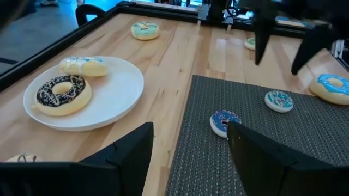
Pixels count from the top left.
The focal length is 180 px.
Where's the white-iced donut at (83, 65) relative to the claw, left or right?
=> left
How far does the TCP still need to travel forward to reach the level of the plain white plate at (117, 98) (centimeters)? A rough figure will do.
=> 20
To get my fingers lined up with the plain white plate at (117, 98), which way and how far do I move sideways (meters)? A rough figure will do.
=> 0.12 to the left
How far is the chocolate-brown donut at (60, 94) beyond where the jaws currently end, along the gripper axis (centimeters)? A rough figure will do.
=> 16
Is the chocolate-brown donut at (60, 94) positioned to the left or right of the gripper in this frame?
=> left
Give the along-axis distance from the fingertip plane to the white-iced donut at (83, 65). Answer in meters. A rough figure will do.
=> 0.21
